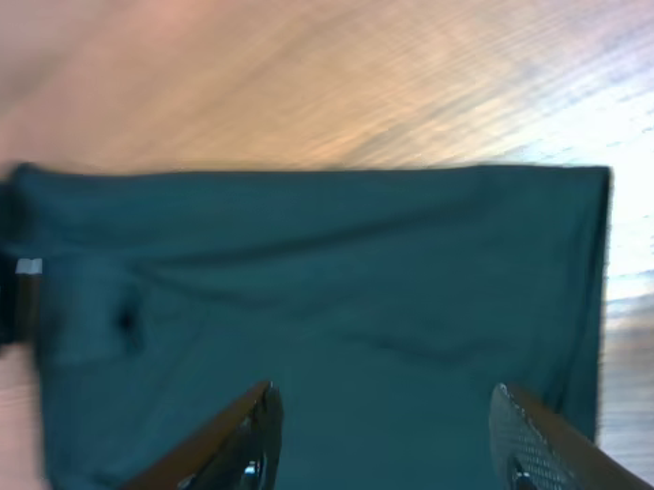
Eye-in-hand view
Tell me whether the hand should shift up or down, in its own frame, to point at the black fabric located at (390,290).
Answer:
Down
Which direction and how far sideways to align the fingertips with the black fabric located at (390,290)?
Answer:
3 mm to the right
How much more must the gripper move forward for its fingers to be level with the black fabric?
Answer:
Roughly 182 mm
